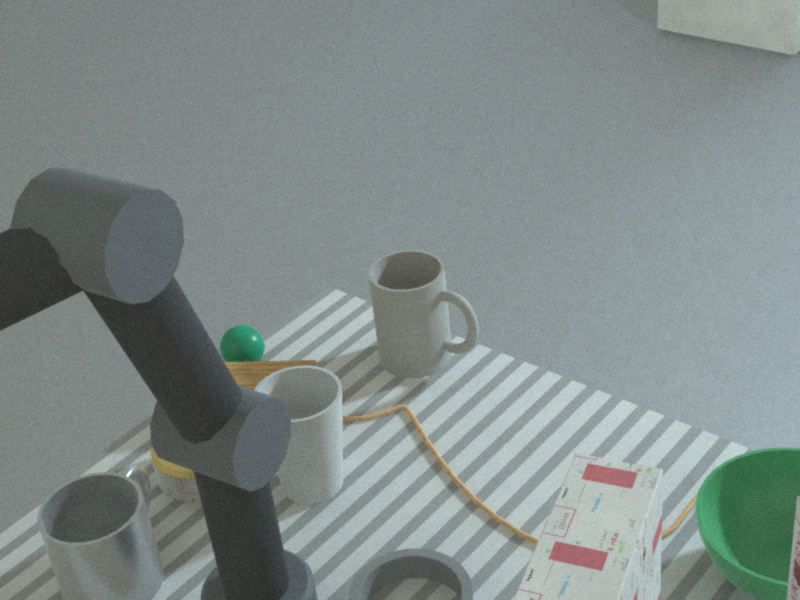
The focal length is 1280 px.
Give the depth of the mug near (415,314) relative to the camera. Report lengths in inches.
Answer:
Approximately 45 inches.
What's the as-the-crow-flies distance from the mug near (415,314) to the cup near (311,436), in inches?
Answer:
Approximately 7 inches.
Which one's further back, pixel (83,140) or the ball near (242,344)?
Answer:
Pixel (83,140).
